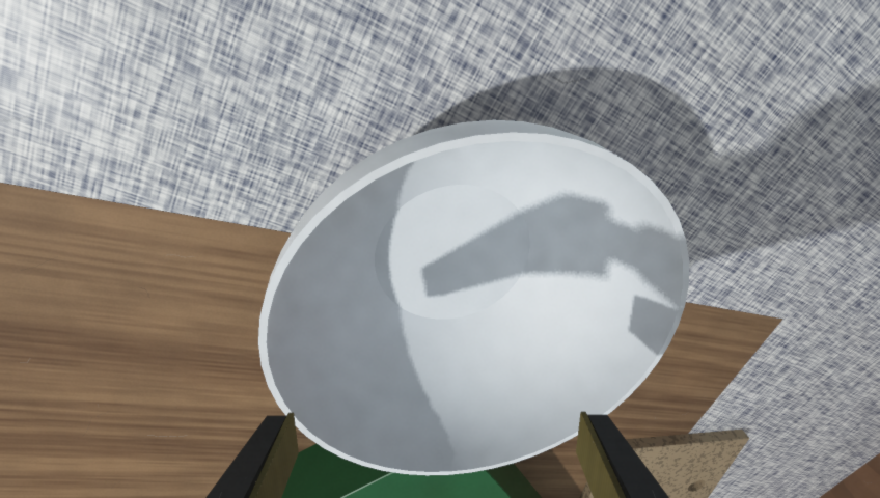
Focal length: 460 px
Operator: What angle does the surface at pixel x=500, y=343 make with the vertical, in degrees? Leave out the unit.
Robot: 50
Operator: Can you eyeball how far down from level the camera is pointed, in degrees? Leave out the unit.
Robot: 57
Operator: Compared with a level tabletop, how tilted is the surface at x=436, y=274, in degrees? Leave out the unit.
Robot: 0
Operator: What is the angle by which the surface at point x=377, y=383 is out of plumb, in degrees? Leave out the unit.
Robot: 39
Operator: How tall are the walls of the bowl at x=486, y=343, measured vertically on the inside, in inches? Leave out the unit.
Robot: 2
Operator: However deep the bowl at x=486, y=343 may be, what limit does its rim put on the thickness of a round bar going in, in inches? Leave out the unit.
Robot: 6
